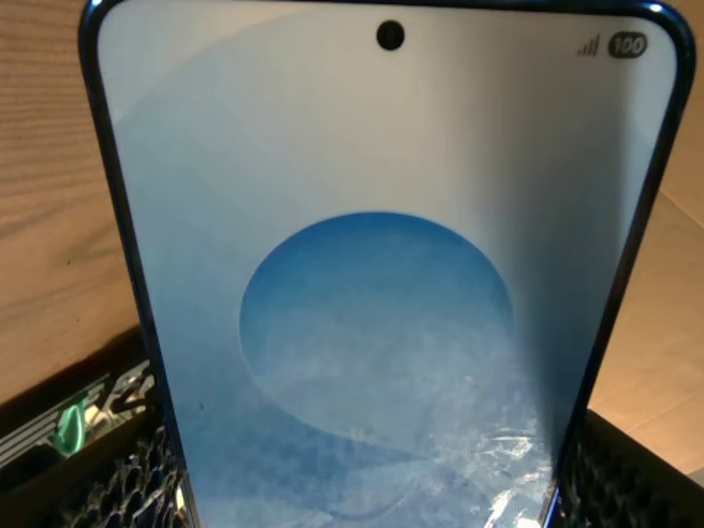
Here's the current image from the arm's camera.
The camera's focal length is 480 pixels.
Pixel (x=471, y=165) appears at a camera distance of 6.6 cm.
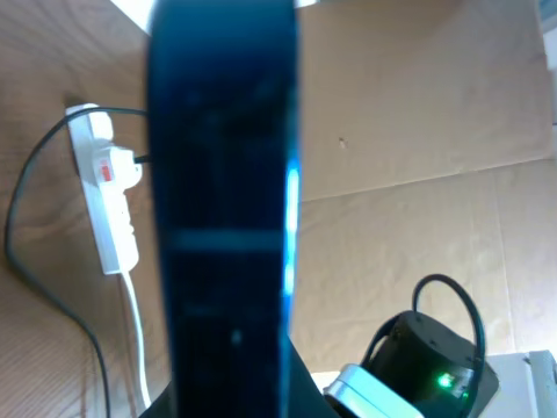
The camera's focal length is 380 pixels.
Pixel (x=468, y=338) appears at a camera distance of 85.7 cm.
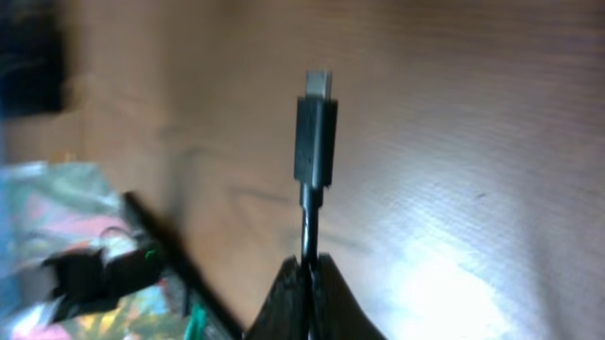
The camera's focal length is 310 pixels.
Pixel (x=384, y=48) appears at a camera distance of 19.4 cm.
